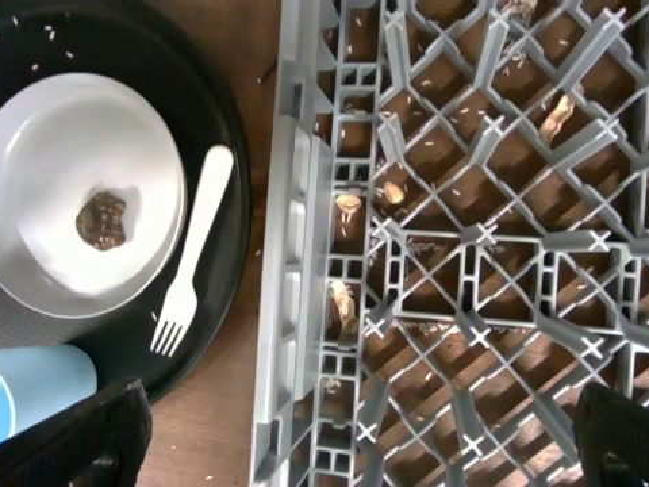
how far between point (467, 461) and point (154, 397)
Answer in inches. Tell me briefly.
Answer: About 9.0 inches.
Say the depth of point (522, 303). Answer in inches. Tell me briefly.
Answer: 11.2 inches from the camera.
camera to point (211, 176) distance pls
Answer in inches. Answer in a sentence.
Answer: The camera is 13.1 inches from point (211, 176).
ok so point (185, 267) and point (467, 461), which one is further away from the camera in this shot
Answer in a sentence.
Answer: The more distant is point (185, 267).
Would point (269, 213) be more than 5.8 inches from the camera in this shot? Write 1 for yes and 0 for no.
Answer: 1
